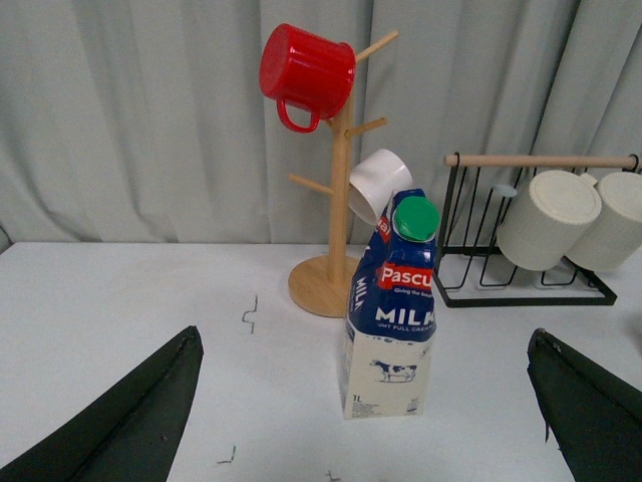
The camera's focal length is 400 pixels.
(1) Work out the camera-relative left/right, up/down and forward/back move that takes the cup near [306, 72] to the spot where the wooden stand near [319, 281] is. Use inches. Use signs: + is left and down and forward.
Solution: (-0.4, 7.8, 7.0)
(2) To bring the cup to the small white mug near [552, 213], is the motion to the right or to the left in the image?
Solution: right
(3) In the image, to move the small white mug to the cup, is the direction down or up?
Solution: up
